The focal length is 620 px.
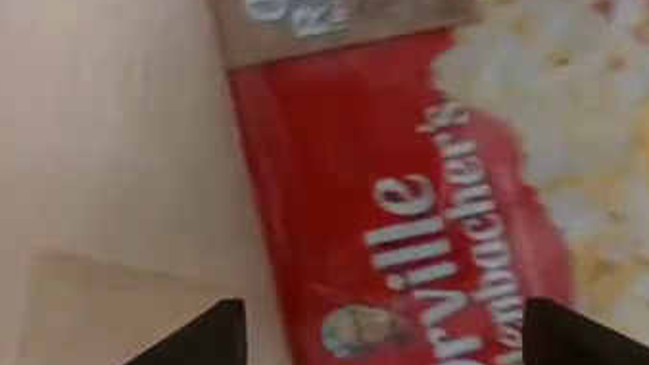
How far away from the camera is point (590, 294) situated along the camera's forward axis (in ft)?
0.44

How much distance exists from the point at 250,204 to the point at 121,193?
2.4cm

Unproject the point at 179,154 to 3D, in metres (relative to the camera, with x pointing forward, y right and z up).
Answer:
(0.119, -0.027, 0.005)

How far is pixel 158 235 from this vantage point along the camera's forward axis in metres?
0.12

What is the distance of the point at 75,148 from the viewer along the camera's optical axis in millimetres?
115

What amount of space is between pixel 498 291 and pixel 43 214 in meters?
0.09

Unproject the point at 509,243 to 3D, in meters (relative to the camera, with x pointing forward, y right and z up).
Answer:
(0.128, 0.038, -0.013)

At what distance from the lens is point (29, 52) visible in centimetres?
11.2

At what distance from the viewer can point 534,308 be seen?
0.10 metres

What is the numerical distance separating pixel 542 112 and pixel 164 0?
0.08 metres

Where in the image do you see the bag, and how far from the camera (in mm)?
(530,154), 127 mm

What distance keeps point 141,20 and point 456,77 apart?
0.196ft

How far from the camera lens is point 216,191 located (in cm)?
12.1

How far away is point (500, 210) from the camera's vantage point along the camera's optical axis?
127 mm

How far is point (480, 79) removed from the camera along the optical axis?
122mm
